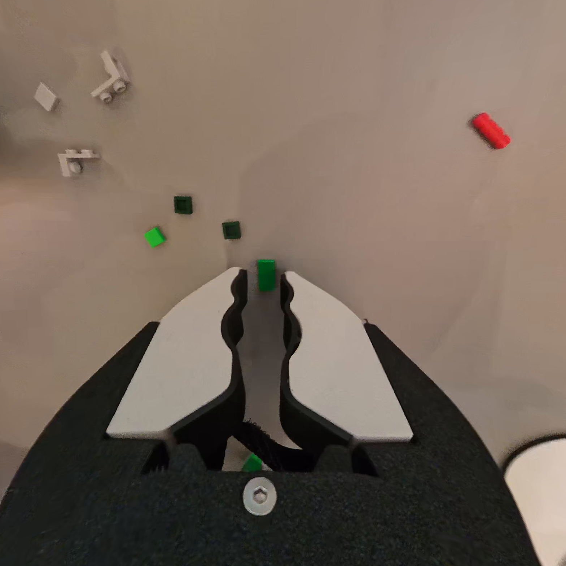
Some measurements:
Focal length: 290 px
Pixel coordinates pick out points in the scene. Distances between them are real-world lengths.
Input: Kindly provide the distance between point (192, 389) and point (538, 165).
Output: Around 0.151 m.
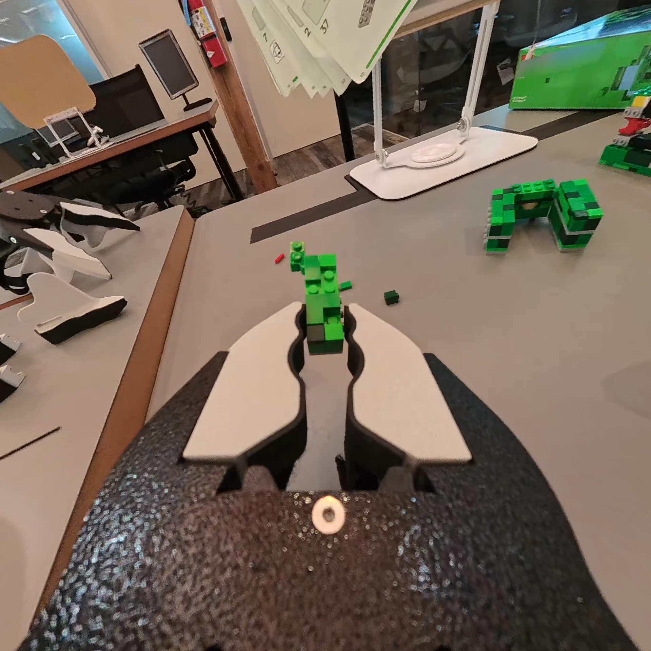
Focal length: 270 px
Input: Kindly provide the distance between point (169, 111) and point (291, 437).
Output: Around 3.749 m.
